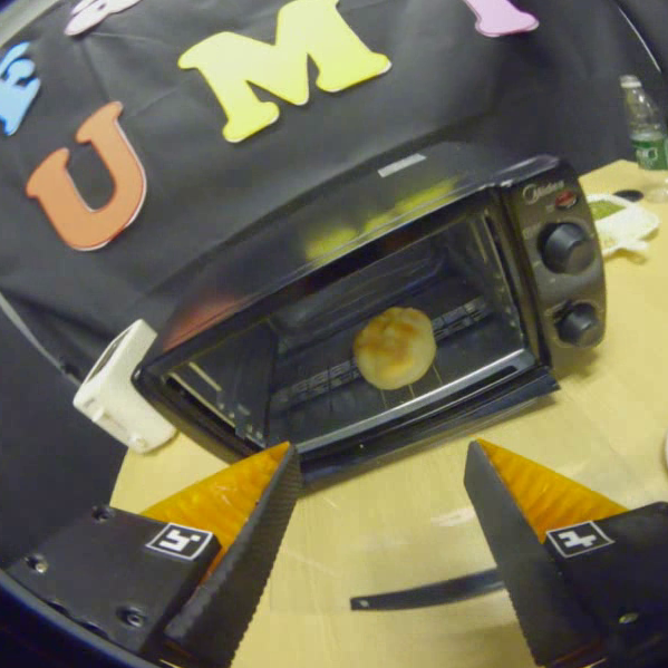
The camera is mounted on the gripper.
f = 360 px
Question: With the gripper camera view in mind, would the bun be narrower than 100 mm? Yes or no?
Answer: Yes

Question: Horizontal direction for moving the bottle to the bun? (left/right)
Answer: Left

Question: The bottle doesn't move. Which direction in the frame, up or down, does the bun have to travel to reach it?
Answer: Up

